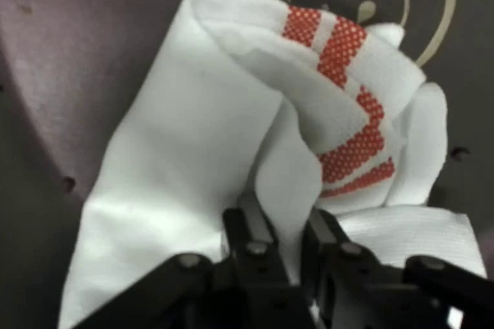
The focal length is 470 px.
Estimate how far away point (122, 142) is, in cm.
16.5
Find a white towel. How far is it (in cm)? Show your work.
Position in the image: (287, 110)
Edge pixels: (103, 164), (445, 114)
Span in the image = √((445 - 103)² + (164 - 114)²) = 346 px
Actual span ≈ 12.2 cm
Distance = focal length × actual span / span in the image = 470 × 12.2 / 346 = 16.6 cm
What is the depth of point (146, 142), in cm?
16.4
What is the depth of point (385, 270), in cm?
12.4
